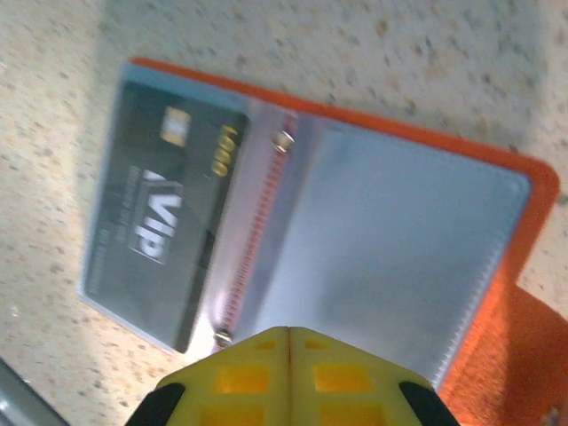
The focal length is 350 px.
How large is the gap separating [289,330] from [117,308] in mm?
80

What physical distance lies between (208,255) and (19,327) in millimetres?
135

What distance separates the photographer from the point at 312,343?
3.18 inches

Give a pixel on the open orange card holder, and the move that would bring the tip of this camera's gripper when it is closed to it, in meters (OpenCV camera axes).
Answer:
(390, 231), offset (0.028, -0.030, 0.005)

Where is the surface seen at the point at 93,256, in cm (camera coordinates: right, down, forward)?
(-7.5, 1.5, 13.6)

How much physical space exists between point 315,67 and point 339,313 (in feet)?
0.254

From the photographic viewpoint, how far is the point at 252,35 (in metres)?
0.117

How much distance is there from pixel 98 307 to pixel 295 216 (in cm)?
8.9

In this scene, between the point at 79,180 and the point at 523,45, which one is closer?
the point at 523,45

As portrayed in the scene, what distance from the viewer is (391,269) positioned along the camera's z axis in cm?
9.9

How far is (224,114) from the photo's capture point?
0.109 meters

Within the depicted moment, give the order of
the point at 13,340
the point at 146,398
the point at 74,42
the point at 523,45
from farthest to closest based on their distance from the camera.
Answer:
the point at 13,340 → the point at 74,42 → the point at 523,45 → the point at 146,398

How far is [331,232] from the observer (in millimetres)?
105

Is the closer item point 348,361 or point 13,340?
point 348,361

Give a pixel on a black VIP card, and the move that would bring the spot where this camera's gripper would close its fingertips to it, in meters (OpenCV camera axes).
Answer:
(164,223), offset (-0.043, -0.032, 0.028)

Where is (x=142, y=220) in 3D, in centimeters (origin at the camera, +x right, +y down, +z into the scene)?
(-5.1, 0.1, 12.4)

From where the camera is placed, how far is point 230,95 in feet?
0.359

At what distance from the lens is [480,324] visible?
9.6 centimetres

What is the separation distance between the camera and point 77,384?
6.49 inches
